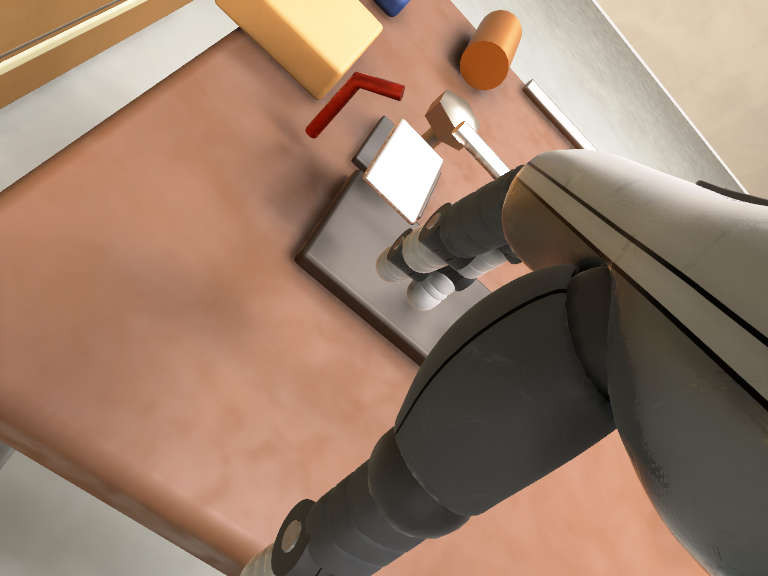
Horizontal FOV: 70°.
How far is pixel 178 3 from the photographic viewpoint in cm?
131.0

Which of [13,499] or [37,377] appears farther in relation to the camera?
[13,499]

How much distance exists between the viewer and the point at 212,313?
290 mm

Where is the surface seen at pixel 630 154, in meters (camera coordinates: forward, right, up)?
(3.326, 1.495, 0.810)

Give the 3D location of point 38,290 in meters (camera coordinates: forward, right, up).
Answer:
(0.242, -0.152, -0.001)

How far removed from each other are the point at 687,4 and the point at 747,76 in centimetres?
79.4

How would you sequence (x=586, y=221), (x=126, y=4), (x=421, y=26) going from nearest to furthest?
(x=586, y=221)
(x=421, y=26)
(x=126, y=4)

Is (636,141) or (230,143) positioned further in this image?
(636,141)

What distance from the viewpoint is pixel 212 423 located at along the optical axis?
10.47 inches

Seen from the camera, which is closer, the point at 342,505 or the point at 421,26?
the point at 342,505

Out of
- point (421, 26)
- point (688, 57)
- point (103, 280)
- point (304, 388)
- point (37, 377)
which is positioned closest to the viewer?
point (37, 377)

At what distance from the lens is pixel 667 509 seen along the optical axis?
0.219 ft

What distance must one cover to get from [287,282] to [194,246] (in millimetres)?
58

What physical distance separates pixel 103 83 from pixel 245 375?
115.7 cm

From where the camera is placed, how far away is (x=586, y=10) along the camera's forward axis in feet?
13.477

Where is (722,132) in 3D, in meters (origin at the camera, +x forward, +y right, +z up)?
(4.804, 2.965, 1.362)

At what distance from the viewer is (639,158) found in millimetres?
3408

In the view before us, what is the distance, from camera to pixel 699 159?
4412mm

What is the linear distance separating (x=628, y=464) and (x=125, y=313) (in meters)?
0.431

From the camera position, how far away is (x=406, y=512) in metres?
0.099

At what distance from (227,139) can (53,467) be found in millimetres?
208

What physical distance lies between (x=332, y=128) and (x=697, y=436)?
15.38 inches

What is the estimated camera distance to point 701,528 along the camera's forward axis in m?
0.061
